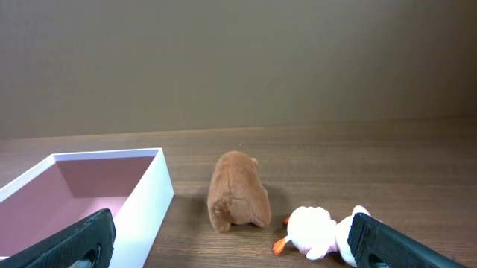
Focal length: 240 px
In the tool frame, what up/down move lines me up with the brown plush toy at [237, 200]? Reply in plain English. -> The up/down move of the end effector in its own frame that lines it up with the brown plush toy at [237, 200] is 0.129 m down.
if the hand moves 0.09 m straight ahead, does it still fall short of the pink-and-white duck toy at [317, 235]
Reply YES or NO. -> YES.
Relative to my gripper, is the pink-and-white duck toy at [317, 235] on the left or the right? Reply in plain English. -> In the photo, the pink-and-white duck toy at [317, 235] is found to the right of the gripper.
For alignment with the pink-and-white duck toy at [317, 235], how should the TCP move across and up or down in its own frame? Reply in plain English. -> To line the gripper up with the pink-and-white duck toy at [317, 235] in its own frame, it should move 0.088 m right and 0.141 m down.
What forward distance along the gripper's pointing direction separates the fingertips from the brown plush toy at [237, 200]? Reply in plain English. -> Counting only the direction the gripper points, the brown plush toy at [237, 200] is ahead of the jaw tips by 0.166 m.
